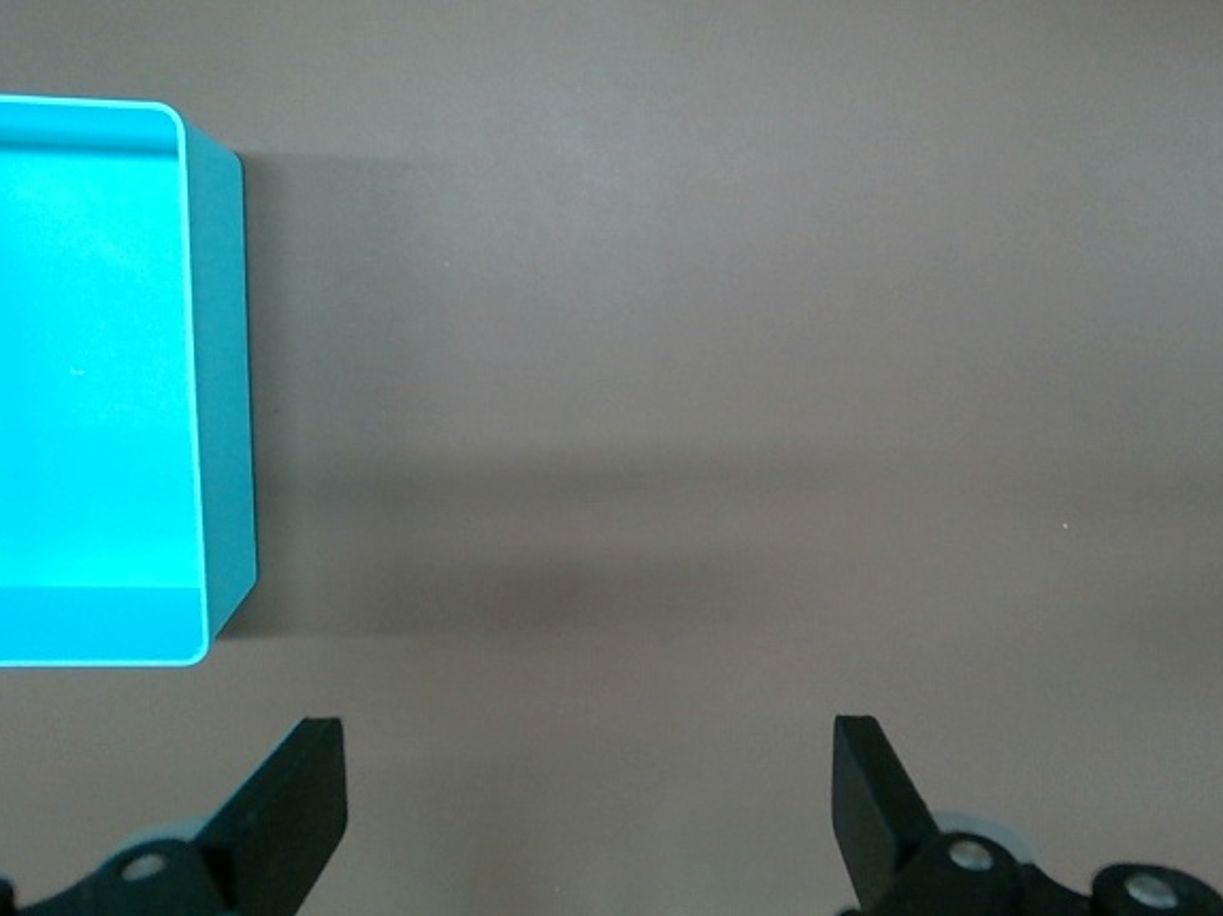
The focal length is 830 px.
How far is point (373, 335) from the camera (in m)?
0.555
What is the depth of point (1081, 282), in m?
0.587
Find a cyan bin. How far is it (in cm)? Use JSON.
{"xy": [105, 450], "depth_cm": 55.1}
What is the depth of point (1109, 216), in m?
0.580
